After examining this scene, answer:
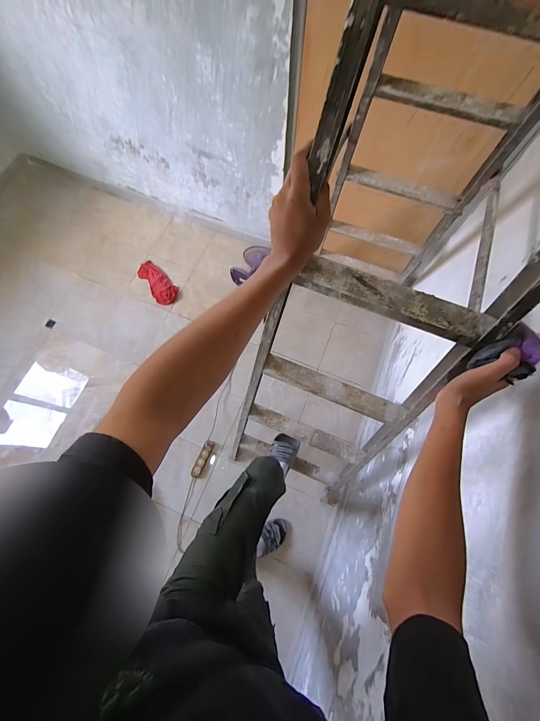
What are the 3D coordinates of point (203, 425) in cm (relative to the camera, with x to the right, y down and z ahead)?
(-31.2, 30.8, 137.8)

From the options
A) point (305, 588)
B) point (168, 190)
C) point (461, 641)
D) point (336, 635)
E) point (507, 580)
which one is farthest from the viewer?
point (168, 190)

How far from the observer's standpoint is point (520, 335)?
41.6cm

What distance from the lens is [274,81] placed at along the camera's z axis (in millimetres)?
962

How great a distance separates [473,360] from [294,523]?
3.771ft

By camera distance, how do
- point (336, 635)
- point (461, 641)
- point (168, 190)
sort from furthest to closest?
1. point (168, 190)
2. point (336, 635)
3. point (461, 641)

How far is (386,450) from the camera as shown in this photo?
102.0 centimetres

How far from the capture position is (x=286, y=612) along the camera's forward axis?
116.2 centimetres

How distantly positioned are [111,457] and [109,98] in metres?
1.619

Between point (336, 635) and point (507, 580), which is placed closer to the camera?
point (507, 580)

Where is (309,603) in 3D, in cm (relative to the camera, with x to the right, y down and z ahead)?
(15.7, 96.4, 115.7)

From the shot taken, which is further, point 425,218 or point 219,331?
point 425,218

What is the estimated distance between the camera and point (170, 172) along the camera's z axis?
1.448m

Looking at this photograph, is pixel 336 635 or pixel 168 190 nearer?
pixel 336 635

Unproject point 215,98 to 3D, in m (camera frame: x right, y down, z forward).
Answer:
(-0.201, -0.963, 1.071)

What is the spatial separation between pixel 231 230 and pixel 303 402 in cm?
106.8

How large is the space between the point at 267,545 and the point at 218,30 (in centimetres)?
183.2

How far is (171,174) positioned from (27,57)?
626mm

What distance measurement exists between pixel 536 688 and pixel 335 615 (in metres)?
0.709

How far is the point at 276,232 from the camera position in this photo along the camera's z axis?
39.8cm

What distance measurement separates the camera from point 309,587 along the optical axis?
1.195 metres

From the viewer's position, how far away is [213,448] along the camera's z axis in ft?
4.536

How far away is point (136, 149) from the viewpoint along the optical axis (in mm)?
1390
